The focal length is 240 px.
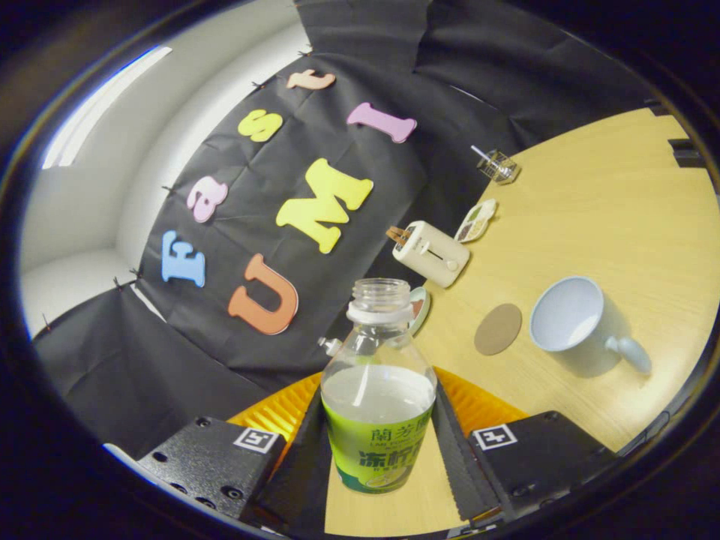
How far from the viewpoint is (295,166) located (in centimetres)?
88.6

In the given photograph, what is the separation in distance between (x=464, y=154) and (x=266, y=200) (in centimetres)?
83.0

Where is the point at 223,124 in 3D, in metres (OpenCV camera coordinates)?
(-0.769, -0.904, 0.896)

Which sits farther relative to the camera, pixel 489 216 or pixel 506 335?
pixel 489 216

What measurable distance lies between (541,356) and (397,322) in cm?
23.4

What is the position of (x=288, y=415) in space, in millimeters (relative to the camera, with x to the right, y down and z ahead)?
(-34, 75, 86)

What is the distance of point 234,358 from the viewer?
88.8 centimetres

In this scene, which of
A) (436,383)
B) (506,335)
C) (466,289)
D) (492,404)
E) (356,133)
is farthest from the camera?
(356,133)

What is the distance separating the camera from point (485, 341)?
330 mm

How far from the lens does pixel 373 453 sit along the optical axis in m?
0.090

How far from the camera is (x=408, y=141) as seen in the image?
818 mm

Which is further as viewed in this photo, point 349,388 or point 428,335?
point 428,335

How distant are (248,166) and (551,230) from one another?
1117mm

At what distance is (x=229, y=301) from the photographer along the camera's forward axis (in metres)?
0.940

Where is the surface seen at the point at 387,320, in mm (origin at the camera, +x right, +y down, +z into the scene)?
(12, 26, 107)

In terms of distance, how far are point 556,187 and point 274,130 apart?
43.67 inches

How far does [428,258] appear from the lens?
57.7 centimetres

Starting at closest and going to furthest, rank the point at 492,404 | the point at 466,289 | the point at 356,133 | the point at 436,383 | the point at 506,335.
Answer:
the point at 492,404, the point at 436,383, the point at 506,335, the point at 466,289, the point at 356,133

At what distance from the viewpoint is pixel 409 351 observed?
11.0cm

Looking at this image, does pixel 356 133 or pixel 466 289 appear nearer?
pixel 466 289

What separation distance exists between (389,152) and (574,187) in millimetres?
693

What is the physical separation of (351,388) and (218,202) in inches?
44.13

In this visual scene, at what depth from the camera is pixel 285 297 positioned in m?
0.917
